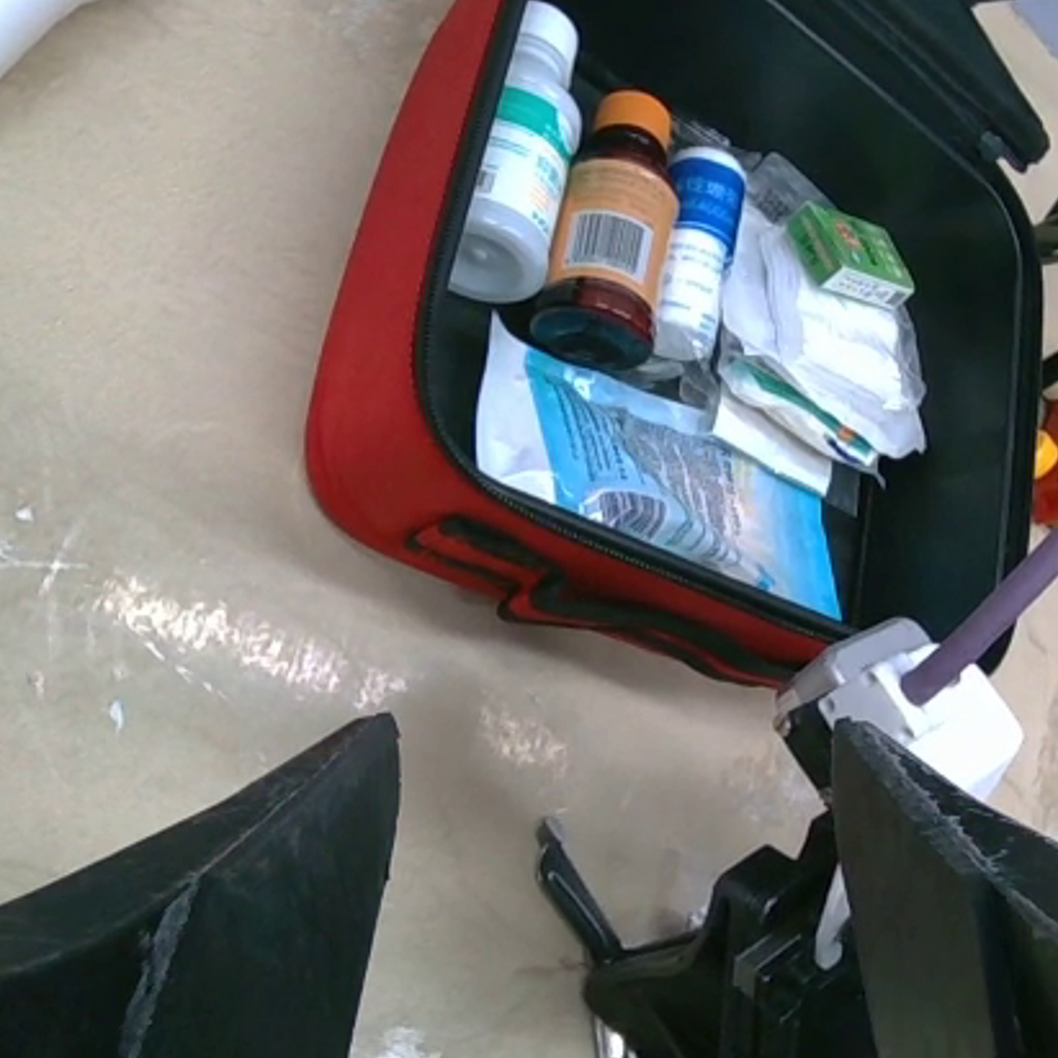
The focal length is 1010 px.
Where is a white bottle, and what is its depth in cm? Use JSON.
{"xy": [510, 222], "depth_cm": 31.2}
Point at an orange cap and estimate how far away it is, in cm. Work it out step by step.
Pixel: (642, 111)
Edge pixels: (601, 106), (671, 124)
Apparent size = √((671 − 601)² + (124 − 106)²) = 72 px
True size ≈ 2.6 cm
Depth = focal length × true size ÷ apparent size = 1010 × 2.6 ÷ 72 = 36.5 cm
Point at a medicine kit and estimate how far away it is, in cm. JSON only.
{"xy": [848, 65], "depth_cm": 37.7}
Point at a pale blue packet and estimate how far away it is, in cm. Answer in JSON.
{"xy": [626, 459], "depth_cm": 34.5}
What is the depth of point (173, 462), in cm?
29.1
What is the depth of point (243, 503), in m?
0.301
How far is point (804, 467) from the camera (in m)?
0.423
